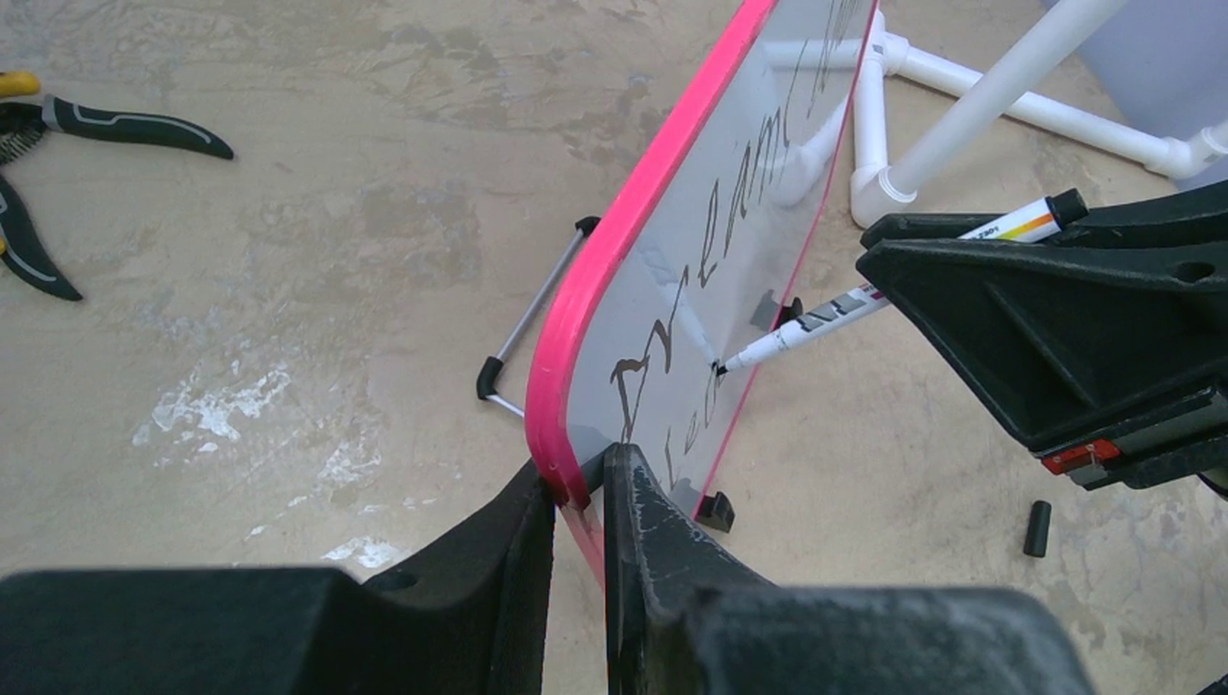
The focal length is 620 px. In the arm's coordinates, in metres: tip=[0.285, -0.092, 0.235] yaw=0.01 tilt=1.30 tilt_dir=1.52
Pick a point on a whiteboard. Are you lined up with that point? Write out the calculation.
Whiteboard: at (697, 245)
Spot straight below the gripper: (590, 455)
Error right in the image ≈ 0.024 m
Error up in the image ≈ 0.051 m
Image right, in the arm's axes = (cos(yaw), sin(yaw)) = (cos(0.01), sin(0.01)) = (1.000, 0.010)
Image up, in the arm's axes = (-sin(yaw), cos(yaw)) = (-0.010, 1.000)
Move = error right * image right + error up * image up = 0.024 * (1.000, 0.010) + 0.051 * (-0.010, 1.000) = (0.023, 0.051) m
New position = tip + move = (0.285, -0.092) + (0.023, 0.051) = (0.308, -0.041) m
Length of the move = sqrt(0.023^2 + 0.051^2) = 0.056 m
Lined up (within 0.02 m)? 0.056 >= 0.02, so no
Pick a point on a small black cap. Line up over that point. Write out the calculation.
Small black cap: at (1067, 206)
Spot straight below the gripper: (590, 455)
Error right in the image ≈ 0.129 m
Error up in the image ≈ 0.070 m
Image right, in the arm's axes = (cos(yaw), sin(yaw)) = (cos(0.01), sin(0.01)) = (1.000, 0.010)
Image up, in the arm's axes = (-sin(yaw), cos(yaw)) = (-0.010, 1.000)
Move = error right * image right + error up * image up = 0.129 * (1.000, 0.010) + 0.070 * (-0.010, 1.000) = (0.128, 0.071) m
New position = tip + move = (0.285, -0.092) + (0.128, 0.071) = (0.413, -0.021) m
Length of the move = sqrt(0.128^2 + 0.071^2) = 0.146 m
Already lined up (within 0.02 m)? 0.146 >= 0.02, so no
